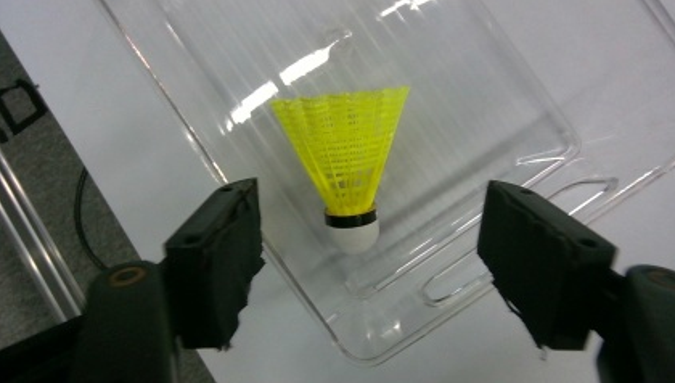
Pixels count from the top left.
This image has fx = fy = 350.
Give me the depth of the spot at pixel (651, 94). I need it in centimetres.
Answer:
I'd estimate 19.0 cm.
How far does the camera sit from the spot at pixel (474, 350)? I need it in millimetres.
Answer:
Looks like 199 mm.
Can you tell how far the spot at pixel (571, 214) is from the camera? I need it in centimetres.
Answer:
Close to 19.4 cm.
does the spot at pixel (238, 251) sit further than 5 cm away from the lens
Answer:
Yes
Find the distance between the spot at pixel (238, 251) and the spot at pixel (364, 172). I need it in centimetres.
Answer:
They're about 9.5 cm apart.
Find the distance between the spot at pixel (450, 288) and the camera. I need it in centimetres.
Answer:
19.8 cm or so.
